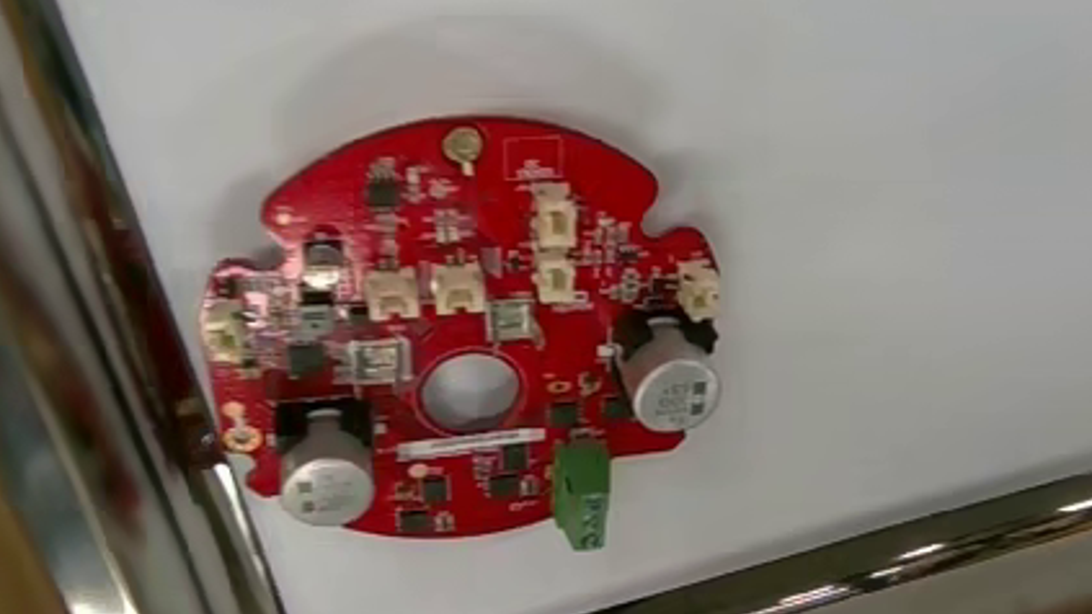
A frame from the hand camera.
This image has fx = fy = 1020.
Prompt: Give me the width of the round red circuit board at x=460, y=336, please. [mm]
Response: The round red circuit board at x=460, y=336: about 91 millimetres.

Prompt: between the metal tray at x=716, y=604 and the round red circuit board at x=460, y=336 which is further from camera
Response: The metal tray, I'd say.

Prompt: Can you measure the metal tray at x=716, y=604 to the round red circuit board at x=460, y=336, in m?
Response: They're about 0.094 metres apart.

